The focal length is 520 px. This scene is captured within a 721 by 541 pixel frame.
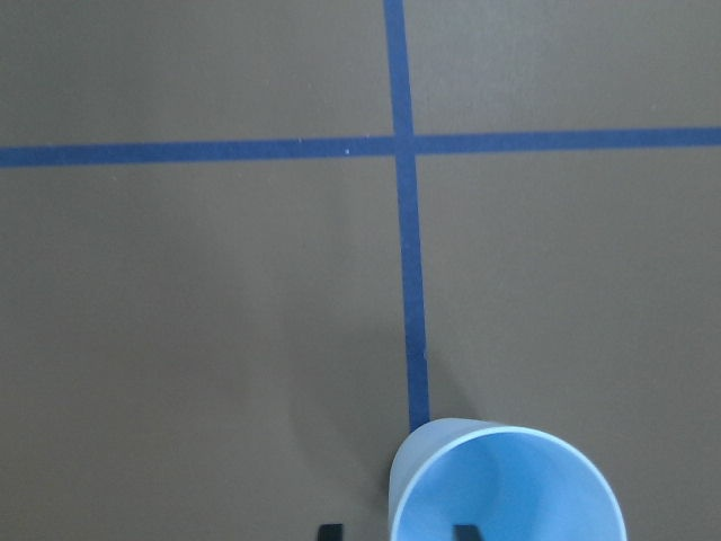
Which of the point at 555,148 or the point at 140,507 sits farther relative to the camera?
the point at 555,148

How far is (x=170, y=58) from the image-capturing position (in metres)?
0.259

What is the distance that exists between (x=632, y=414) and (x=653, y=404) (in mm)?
12

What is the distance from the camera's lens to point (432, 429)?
0.767 ft

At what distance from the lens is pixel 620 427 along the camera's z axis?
253mm

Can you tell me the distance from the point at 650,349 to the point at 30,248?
0.997 ft

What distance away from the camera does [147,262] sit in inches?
9.83

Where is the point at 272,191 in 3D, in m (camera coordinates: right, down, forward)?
(-0.043, -0.040, 0.256)

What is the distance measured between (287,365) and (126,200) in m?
0.111

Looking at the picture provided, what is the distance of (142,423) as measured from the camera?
24.3 centimetres

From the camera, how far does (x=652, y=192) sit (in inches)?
10.43

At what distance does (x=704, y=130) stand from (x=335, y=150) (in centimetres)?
19.1

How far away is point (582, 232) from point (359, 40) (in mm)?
148

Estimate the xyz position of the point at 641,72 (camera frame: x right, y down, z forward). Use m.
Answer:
(0.146, -0.104, 0.270)

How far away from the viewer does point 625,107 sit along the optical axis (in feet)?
0.880

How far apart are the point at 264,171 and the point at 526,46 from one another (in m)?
0.149

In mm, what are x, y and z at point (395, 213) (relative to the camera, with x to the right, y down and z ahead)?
(17, -29, 258)

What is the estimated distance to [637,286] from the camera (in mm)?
260

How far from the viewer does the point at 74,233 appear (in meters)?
0.249
